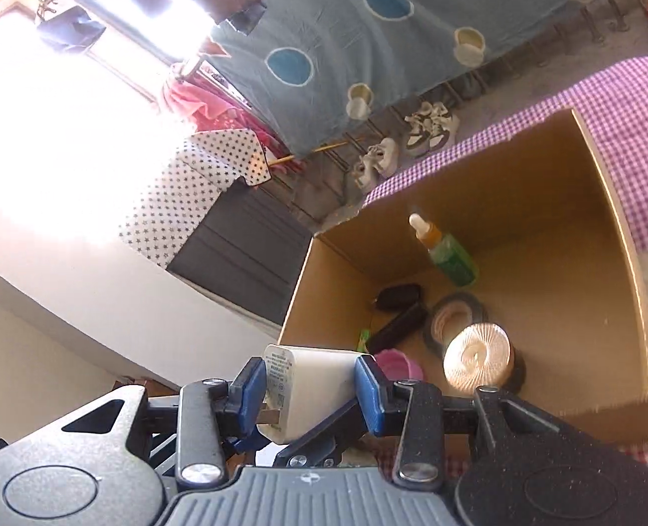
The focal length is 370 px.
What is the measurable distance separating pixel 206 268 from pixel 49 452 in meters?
1.151

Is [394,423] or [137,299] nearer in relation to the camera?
[394,423]

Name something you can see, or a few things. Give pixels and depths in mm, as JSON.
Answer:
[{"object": "green dropper bottle", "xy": [451, 256], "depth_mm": 322}, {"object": "open cardboard box", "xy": [618, 217], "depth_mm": 146}]

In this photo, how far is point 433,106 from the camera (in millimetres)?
1387

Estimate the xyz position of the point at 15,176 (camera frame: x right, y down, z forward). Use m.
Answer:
(-0.841, -0.250, 0.742)

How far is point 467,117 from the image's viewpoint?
53.18 inches

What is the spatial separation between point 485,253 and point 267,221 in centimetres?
109.3

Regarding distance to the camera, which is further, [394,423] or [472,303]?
[472,303]

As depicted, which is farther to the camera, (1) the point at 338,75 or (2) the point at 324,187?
(2) the point at 324,187

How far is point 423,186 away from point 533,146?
103 mm

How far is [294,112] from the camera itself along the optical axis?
1.649 m

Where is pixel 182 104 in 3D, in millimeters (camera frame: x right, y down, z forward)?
(-691, -792, 1630)

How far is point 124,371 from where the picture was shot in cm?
105.7

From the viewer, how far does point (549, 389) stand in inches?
8.85

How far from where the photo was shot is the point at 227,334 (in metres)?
1.071

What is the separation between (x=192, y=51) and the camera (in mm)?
1579

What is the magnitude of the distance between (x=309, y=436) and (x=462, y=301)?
0.242 meters

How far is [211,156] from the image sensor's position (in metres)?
1.206
